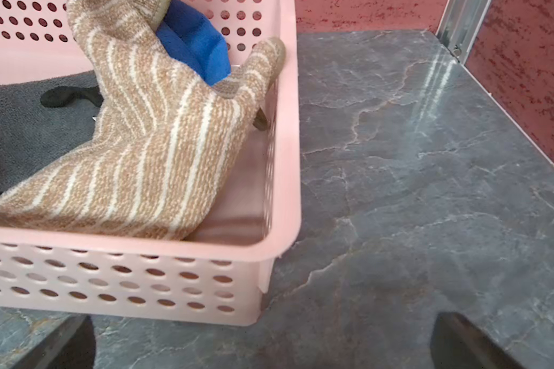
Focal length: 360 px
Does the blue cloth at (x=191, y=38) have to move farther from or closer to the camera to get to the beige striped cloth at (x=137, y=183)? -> closer
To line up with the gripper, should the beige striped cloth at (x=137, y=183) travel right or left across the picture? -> right
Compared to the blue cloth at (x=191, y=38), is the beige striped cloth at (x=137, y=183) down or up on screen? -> down
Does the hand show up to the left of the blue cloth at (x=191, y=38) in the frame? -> nope
